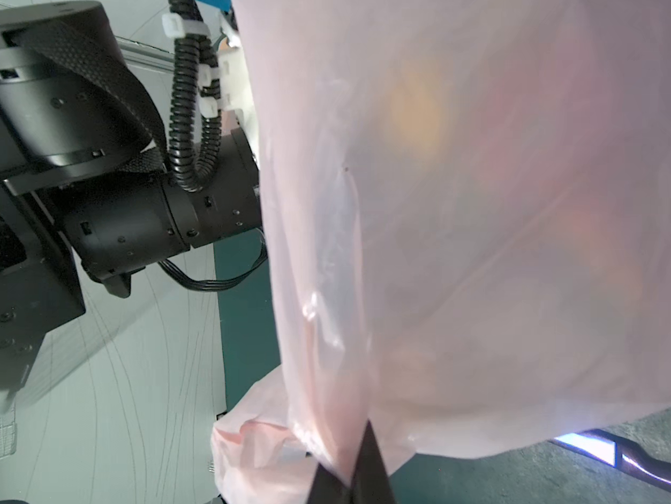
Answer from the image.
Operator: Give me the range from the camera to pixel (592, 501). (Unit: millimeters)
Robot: roughly 281 mm
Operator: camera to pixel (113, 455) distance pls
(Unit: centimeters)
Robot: roughly 63.5 cm
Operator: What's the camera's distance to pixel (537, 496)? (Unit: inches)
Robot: roughly 12.3 in
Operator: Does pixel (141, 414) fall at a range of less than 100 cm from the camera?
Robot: yes
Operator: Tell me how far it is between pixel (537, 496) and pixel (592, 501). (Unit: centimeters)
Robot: roughly 4.4 cm
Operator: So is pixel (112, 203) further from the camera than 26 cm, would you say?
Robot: no
